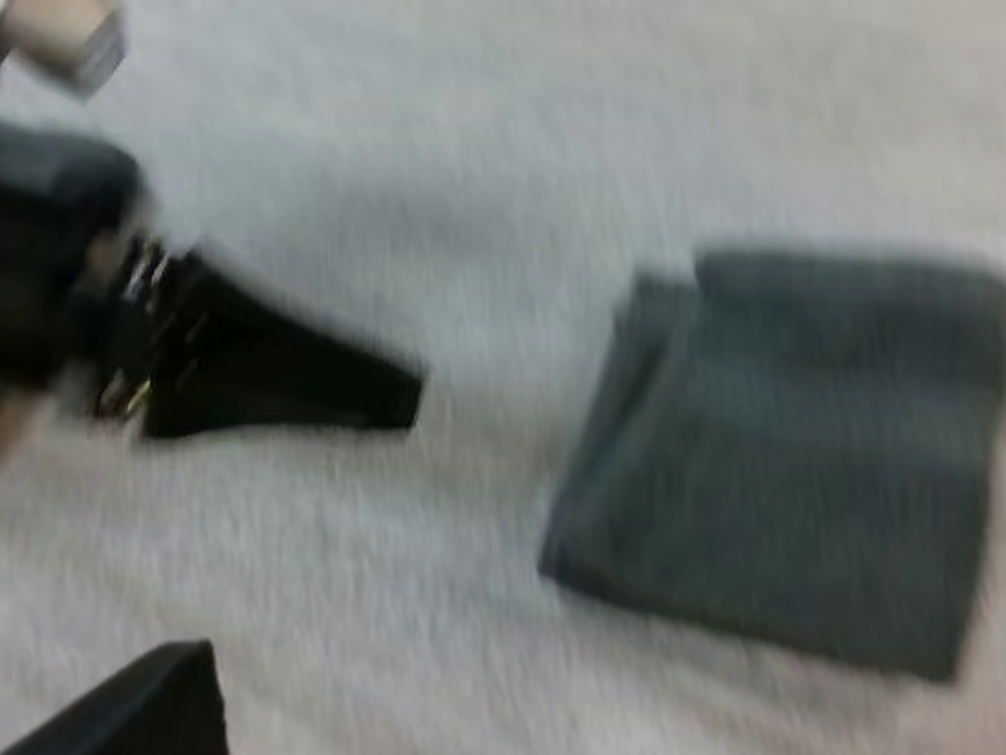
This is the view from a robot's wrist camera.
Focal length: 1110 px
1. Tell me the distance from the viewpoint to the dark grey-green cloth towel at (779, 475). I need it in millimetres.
422 millimetres
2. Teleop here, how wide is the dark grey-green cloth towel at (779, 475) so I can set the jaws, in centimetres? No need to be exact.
15 centimetres
